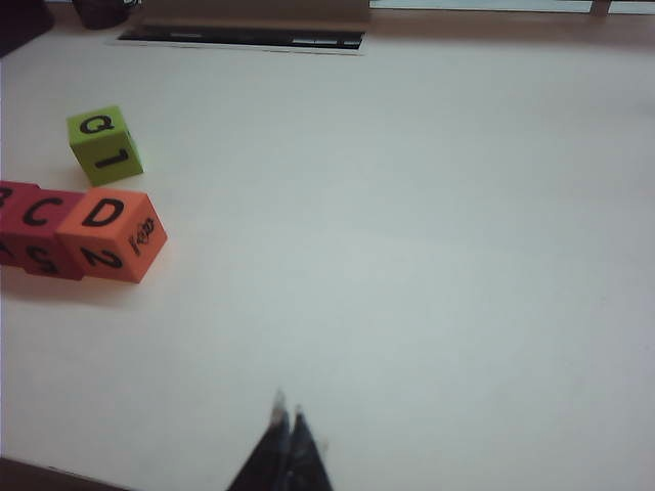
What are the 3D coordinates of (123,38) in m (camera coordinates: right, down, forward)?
(-0.318, -0.312, 0.708)

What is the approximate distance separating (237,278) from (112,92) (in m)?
0.375

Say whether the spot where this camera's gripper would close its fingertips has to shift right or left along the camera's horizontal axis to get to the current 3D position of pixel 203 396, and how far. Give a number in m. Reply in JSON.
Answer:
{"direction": "left", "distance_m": 0.076}

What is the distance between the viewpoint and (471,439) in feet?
0.903

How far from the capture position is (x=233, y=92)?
575 millimetres

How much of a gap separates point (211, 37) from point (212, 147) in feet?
0.939

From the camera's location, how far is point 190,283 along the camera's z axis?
36.9 centimetres

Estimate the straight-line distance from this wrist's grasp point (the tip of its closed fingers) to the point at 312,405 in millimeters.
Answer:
209

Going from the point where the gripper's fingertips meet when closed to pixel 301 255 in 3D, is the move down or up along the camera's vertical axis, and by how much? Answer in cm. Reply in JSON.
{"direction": "up", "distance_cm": 2.8}

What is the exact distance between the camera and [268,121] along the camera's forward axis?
52.6 cm

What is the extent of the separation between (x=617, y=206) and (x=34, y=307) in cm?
48.3

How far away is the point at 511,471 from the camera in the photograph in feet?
0.861

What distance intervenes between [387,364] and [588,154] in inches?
11.82

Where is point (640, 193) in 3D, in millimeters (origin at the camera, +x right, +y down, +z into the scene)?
(268, -44, 409)

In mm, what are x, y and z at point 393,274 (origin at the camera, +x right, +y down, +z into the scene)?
(47, 24, 364)

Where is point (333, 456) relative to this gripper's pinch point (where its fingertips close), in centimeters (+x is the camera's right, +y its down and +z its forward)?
(0.9, 8.7, 17.7)

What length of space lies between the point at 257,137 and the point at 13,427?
335 millimetres

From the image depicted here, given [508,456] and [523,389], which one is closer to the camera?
[508,456]

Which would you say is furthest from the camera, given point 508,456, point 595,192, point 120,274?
point 595,192

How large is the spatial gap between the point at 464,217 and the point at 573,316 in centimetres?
11.8

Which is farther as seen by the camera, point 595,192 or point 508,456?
point 595,192

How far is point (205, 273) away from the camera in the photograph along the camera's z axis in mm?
376

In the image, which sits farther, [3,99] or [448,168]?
[3,99]

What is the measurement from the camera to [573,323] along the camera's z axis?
32.5 centimetres

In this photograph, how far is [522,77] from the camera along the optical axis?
0.557m

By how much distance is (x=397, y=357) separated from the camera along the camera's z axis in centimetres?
31.5

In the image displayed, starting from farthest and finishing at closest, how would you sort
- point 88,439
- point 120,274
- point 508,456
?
point 120,274, point 88,439, point 508,456
